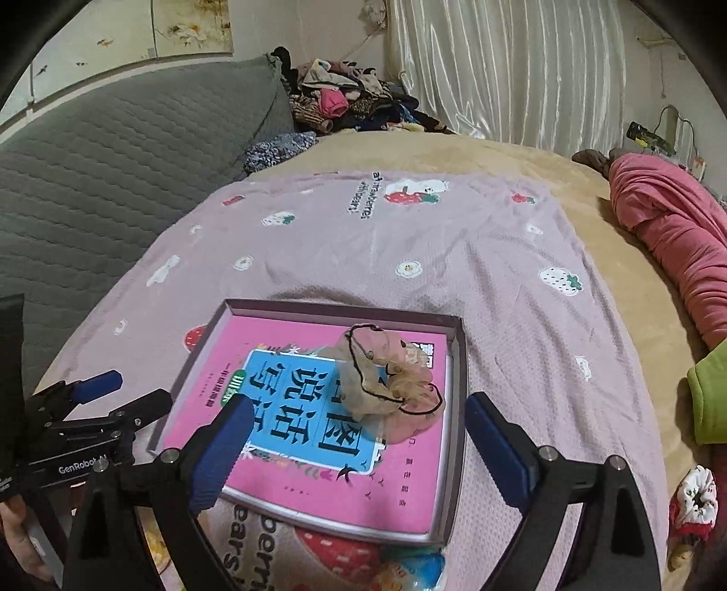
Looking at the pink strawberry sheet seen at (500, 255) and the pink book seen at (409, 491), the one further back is the pink strawberry sheet.
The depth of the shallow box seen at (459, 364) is 26cm.
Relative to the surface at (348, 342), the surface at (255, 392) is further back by 5cm.
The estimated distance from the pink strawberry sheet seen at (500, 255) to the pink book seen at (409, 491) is 35cm.
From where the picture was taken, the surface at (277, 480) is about 22cm away.
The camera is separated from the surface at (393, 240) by 43cm.
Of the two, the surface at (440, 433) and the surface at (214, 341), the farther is the surface at (214, 341).
